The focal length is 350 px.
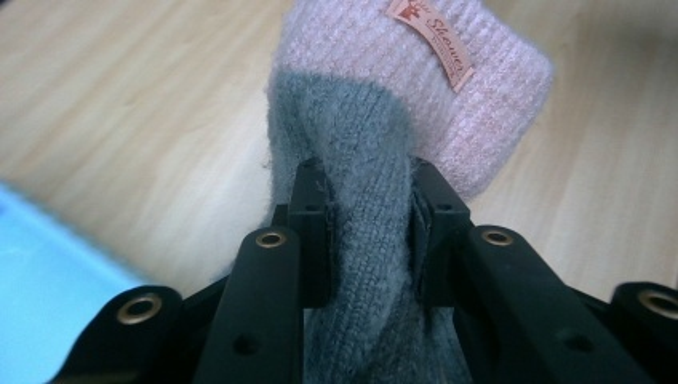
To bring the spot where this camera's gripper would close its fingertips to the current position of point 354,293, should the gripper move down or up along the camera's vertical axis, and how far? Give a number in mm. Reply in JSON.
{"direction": "down", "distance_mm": 29}

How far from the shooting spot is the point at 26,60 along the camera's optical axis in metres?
0.302

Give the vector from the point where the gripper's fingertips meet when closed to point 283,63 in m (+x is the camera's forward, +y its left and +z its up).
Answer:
(0.006, 0.023, 0.038)

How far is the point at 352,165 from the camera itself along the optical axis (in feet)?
0.293

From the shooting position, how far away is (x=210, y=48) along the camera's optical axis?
305 millimetres

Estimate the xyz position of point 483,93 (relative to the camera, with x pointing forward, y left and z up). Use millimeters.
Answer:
(115, -48, 33)

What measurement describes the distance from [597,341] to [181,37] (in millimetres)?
355

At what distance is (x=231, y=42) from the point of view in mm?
307

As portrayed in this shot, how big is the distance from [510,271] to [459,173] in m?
0.061

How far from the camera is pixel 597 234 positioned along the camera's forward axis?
0.791ft

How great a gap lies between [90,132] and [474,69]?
29.3cm

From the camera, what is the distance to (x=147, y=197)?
0.255 metres

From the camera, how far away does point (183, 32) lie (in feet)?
1.025

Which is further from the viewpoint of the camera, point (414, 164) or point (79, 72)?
point (79, 72)

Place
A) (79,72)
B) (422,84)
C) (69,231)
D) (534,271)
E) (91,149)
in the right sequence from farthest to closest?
(79,72), (91,149), (69,231), (422,84), (534,271)

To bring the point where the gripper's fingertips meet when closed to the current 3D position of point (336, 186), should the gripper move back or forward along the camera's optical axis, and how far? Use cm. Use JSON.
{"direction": "back", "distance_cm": 1.8}

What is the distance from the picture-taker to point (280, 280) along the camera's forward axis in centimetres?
6.3

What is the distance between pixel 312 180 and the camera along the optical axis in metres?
0.094

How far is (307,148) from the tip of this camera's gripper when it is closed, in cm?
1.8

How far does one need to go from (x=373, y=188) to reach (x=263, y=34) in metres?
0.275

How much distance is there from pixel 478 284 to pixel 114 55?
0.355m

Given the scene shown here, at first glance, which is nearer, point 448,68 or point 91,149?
point 448,68

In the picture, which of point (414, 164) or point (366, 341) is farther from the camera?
point (414, 164)

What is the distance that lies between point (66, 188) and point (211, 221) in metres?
0.117

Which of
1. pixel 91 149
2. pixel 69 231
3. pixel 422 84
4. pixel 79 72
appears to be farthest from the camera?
pixel 79 72

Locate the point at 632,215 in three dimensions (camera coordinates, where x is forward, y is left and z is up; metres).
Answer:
(0.246, -0.209, -0.016)

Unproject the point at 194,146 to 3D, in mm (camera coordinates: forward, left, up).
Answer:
(270, 113, 36)
